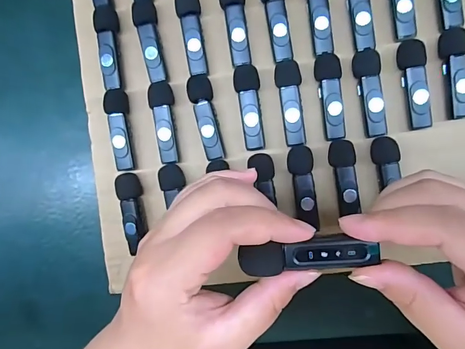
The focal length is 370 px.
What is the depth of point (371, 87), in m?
0.27
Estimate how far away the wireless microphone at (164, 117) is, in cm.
29.2
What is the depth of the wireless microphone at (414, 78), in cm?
27.2
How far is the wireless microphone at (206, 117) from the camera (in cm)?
28.9
